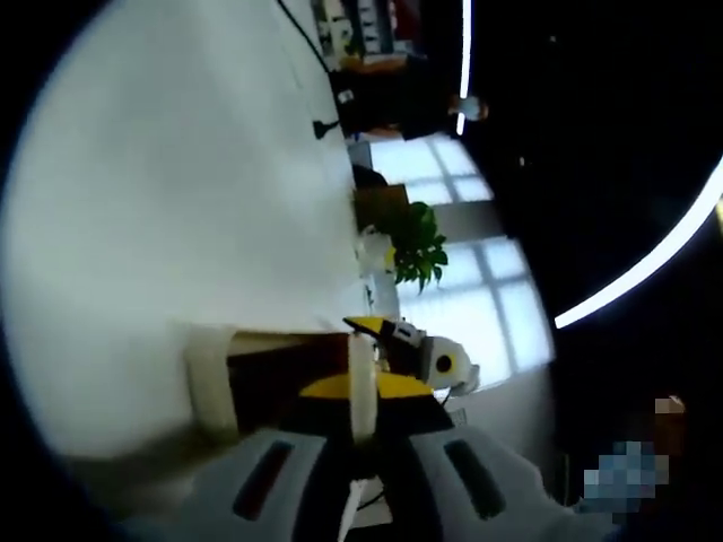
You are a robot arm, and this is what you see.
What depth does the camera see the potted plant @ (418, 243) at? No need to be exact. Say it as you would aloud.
Three feet.

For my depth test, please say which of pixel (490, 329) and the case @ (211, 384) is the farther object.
Pixel (490, 329).

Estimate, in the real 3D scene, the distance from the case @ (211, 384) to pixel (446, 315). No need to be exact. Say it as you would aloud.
Nine feet.

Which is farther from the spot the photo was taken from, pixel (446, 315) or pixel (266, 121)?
Pixel (446, 315).

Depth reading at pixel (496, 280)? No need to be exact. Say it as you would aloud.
Eight feet.

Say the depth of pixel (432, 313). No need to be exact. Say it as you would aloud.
Eight feet.

